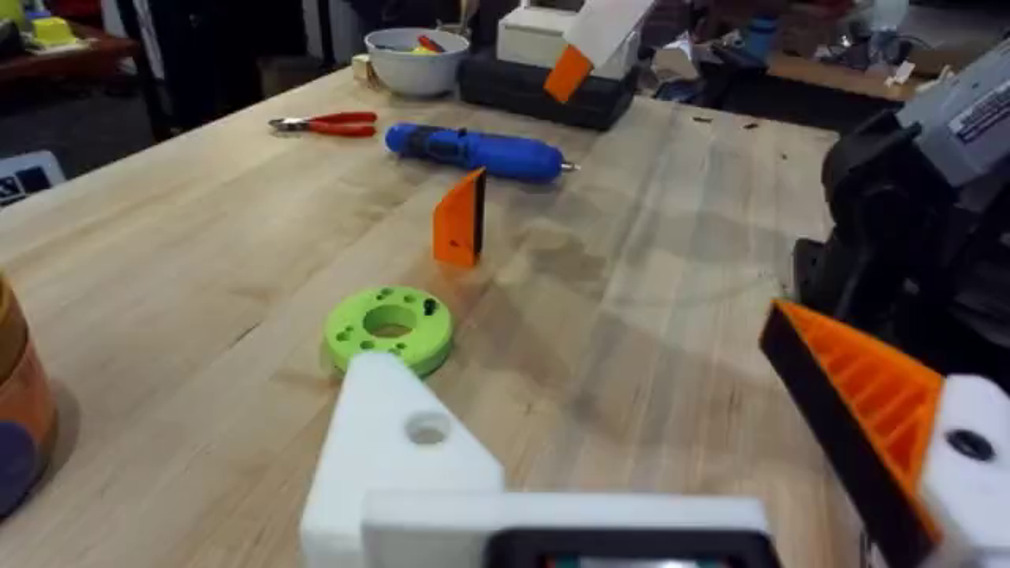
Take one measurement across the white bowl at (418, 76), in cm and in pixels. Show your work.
Real span ≈ 12.5 cm
Opposite edges: (371, 62), (460, 62)
Span in the image = 460 - 371 = 89 px
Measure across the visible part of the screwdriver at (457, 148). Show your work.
Real span ≈ 22.3 cm
Opposite edges: (385, 136), (577, 168)
Span in the image = √((577 - 385)² + (168 - 136)²) = 195 px
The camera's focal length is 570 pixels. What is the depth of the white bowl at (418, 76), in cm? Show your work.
Distance = focal length · real span / span in the image = 570 · 12.5 / 89 = 80.1 cm
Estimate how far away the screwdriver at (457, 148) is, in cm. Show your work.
Distance = focal length · real span / span in the image = 570 · 22.3 / 195 = 65.2 cm
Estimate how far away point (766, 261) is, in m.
0.543
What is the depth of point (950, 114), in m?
0.343
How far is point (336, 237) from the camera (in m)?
0.529
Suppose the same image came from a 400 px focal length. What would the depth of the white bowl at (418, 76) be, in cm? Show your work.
Distance = focal length · real span / span in the image = 400 · 12.5 / 89 = 56.2 cm
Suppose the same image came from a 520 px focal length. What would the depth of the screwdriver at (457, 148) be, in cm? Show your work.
Distance = focal length · real span / span in the image = 520 · 22.3 / 195 = 59.5 cm
